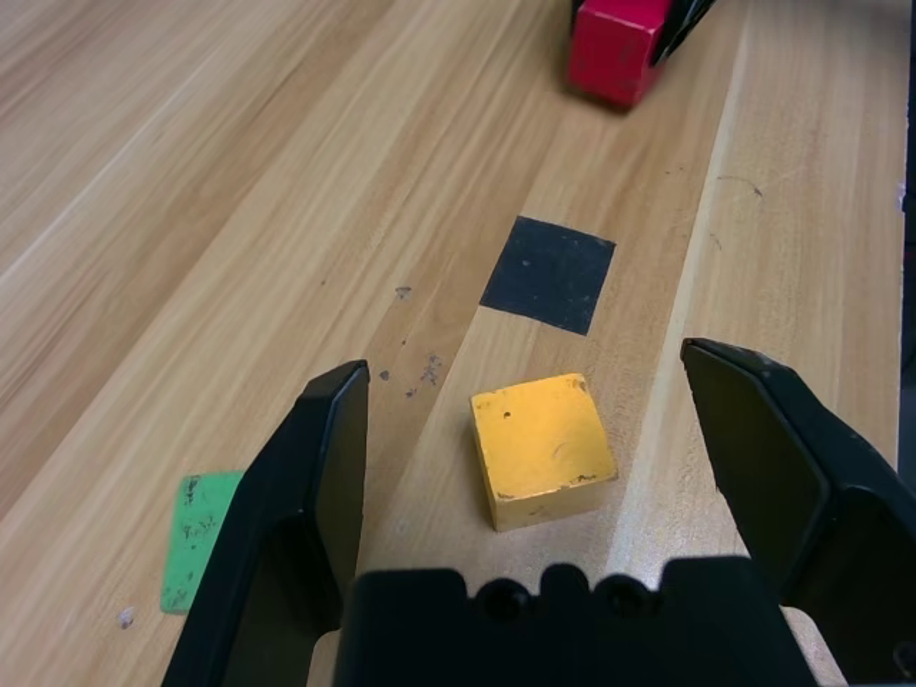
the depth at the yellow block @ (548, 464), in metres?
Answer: Roughly 0.181 metres.
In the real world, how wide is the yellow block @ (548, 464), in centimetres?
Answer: Probably around 4.1 centimetres.
